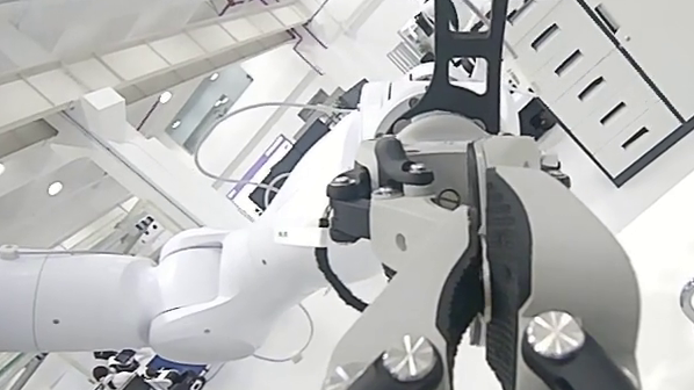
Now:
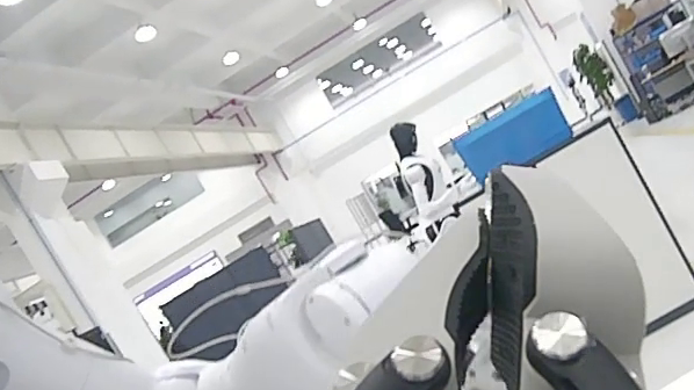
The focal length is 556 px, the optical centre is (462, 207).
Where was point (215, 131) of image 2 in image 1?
[241, 17]
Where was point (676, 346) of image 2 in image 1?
out of view
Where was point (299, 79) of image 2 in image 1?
out of view
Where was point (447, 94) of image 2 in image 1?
out of view
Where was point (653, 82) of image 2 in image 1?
out of view
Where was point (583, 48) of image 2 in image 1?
out of view
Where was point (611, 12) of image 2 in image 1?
out of view
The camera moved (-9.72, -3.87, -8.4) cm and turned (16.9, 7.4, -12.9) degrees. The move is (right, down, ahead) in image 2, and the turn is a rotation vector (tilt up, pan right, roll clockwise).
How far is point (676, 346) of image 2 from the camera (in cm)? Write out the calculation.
In image 1: out of view, so can't triangulate
Estimated depth ≈ 225.8 cm
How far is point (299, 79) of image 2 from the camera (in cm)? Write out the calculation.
In image 1: out of view, so can't triangulate
Estimated depth ≈ 670.2 cm
